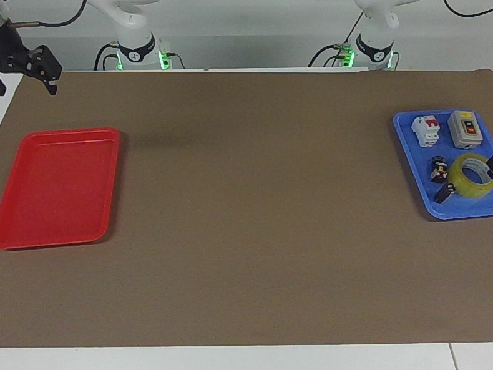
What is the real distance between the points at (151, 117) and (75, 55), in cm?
107.9
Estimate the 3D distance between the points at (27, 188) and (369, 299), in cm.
87.6
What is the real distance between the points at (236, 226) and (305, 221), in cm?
16.9
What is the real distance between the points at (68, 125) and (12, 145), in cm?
15.1
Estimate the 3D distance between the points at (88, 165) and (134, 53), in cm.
43.9
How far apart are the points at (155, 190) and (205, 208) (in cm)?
13.9
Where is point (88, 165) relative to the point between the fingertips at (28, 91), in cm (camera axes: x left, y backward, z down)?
2.6, -31.2, 15.3
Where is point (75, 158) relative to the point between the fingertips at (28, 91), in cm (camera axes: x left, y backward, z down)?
6.6, -32.4, 13.5
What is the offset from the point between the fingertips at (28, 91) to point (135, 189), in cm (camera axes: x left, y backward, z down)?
-11.2, -27.5, 21.5
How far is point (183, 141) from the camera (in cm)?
107.9
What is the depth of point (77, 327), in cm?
79.2
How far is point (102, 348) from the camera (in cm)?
77.4
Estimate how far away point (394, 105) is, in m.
1.168
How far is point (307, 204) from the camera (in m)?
0.970
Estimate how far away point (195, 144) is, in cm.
107.4
